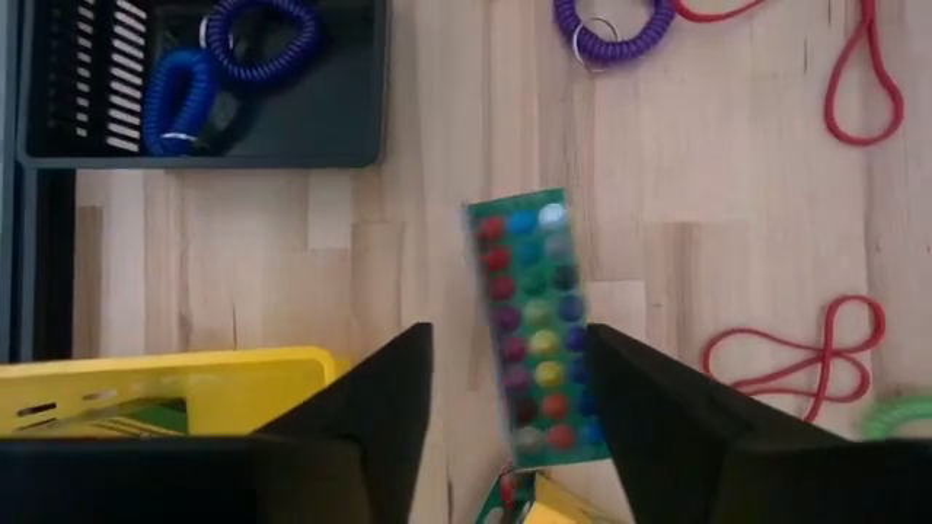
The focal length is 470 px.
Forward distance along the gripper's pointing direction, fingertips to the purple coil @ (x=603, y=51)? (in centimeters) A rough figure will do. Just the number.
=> 14
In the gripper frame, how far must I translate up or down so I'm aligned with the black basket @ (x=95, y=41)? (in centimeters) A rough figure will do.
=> 8 up
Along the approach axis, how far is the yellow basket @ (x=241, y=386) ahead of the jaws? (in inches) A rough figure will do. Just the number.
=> 4
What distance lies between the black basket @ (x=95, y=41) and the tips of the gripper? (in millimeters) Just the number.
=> 252
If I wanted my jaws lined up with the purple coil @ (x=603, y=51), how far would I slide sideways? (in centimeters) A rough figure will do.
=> 5 to the right
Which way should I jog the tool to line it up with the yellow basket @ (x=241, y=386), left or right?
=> left
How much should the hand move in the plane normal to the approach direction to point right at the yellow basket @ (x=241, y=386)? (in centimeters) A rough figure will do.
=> 12 to the left, then 8 down
